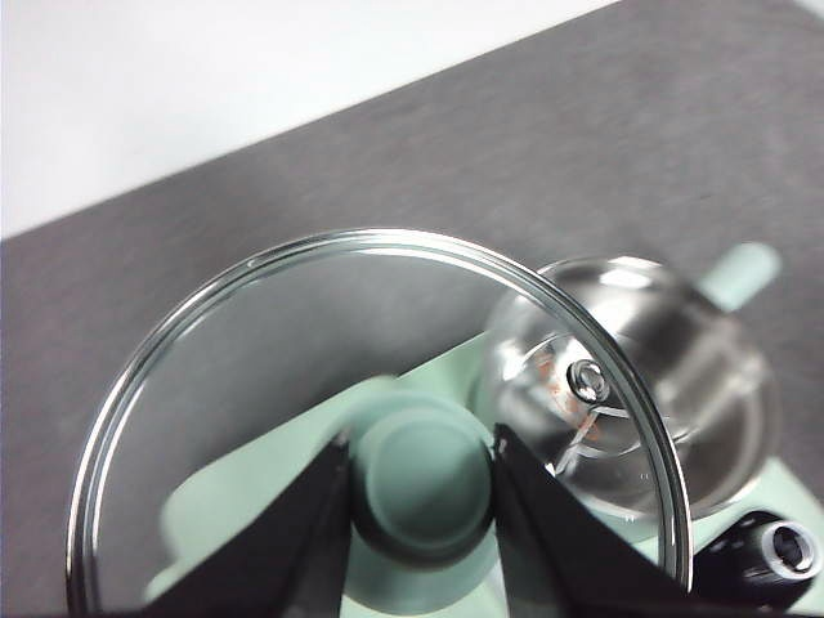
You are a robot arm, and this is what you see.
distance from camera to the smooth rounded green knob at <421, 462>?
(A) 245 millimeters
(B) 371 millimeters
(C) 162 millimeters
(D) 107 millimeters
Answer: D
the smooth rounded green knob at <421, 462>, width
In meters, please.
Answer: 0.024 meters.
